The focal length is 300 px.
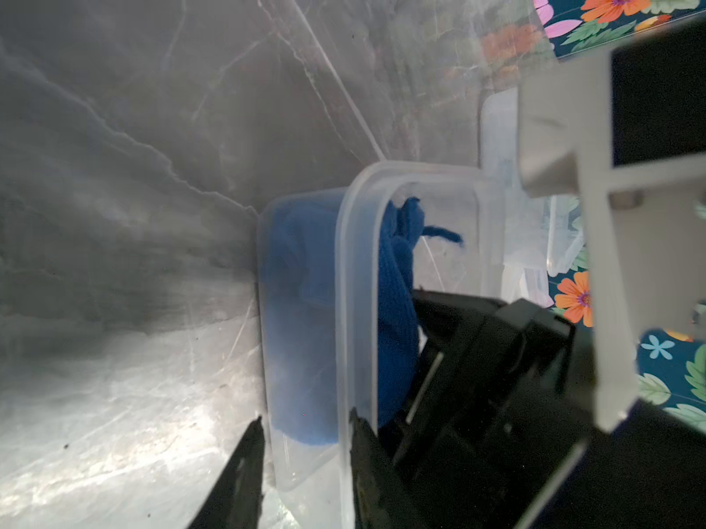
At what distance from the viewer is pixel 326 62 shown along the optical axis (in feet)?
0.52

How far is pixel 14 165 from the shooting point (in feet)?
0.24

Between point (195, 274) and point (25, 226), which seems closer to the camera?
point (25, 226)

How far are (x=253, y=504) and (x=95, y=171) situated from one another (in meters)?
0.11

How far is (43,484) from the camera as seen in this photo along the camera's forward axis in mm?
83

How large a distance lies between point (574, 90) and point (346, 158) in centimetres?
11.8

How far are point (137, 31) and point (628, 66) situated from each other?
0.454 ft

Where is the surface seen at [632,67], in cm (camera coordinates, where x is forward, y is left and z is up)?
(7.0, -5.7, 3.8)

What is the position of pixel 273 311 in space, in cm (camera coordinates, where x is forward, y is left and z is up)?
(13.5, 3.8, -2.1)

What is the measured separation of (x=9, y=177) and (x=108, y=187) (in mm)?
24

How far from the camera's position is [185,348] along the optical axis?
0.378ft

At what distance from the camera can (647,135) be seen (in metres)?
0.07

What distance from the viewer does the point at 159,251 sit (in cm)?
10.5

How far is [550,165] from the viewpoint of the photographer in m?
0.08

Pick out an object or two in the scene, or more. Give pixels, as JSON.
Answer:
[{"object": "blue cloth", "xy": [397, 297]}, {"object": "small rectangular lunch box", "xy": [355, 256]}]

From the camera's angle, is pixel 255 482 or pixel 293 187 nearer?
pixel 255 482

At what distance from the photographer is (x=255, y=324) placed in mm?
140

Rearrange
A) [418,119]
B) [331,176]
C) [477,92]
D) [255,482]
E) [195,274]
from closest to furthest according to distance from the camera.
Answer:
[255,482] < [195,274] < [331,176] < [418,119] < [477,92]
